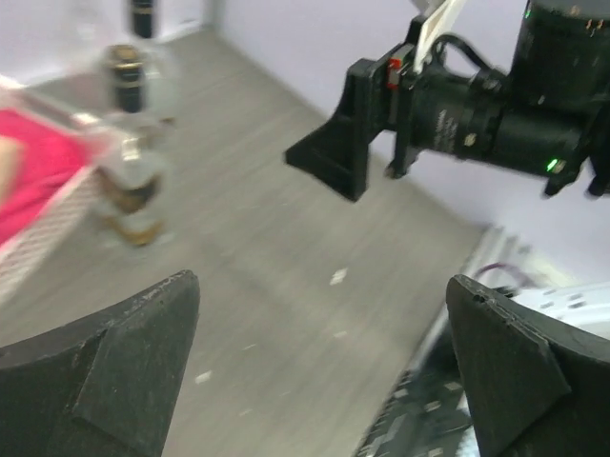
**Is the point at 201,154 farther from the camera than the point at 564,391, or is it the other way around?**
the point at 201,154

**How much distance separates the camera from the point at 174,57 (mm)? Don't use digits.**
seven hundred ninety millimetres

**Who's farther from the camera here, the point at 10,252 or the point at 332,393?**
the point at 332,393

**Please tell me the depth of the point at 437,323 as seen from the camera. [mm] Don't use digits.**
six hundred one millimetres

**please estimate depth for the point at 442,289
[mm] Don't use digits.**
six hundred forty-four millimetres

